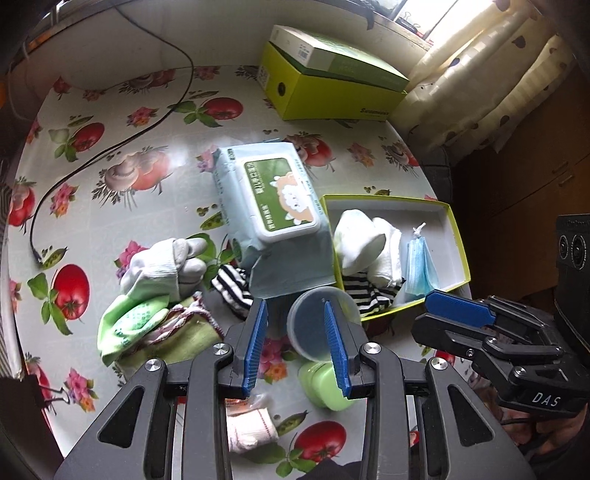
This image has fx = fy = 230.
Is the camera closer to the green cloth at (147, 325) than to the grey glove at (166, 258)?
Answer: Yes.
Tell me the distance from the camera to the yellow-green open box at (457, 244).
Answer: ~13.6 inches.
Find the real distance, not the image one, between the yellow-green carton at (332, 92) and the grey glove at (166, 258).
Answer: ~13.7 inches.
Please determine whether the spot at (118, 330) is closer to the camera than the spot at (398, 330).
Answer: Yes.
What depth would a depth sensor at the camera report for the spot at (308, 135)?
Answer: ~13.6 inches.
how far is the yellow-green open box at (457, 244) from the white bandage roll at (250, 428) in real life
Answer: ~17.0 inches.
